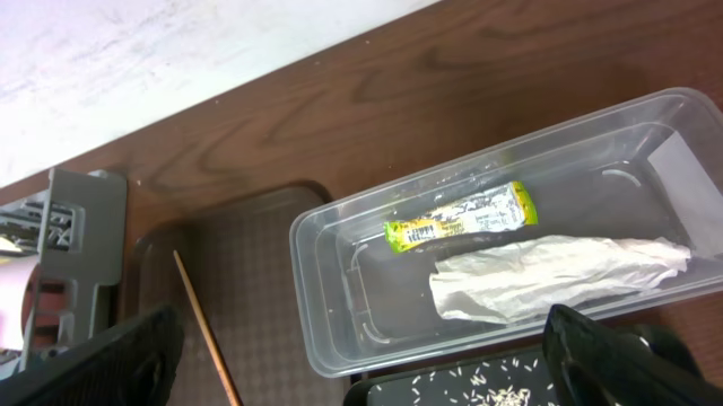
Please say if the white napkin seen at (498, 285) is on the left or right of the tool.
For the white napkin seen at (498, 285), it's right.
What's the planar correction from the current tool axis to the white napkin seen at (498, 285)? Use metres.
It's 0.121 metres right and 0.129 metres down in the gripper's frame.
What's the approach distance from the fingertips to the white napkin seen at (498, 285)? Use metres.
The white napkin seen at (498, 285): 0.189 metres.
